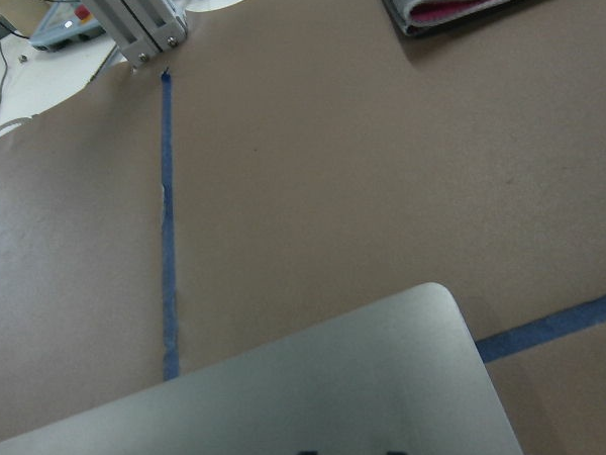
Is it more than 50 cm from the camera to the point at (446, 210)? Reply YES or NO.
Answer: NO
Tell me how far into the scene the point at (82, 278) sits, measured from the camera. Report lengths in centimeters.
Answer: 33.4 cm
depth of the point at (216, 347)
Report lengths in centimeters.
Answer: 25.4 cm
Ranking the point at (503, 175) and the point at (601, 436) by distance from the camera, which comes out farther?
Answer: the point at (503, 175)
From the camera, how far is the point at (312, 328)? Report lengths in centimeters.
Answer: 22.8 cm
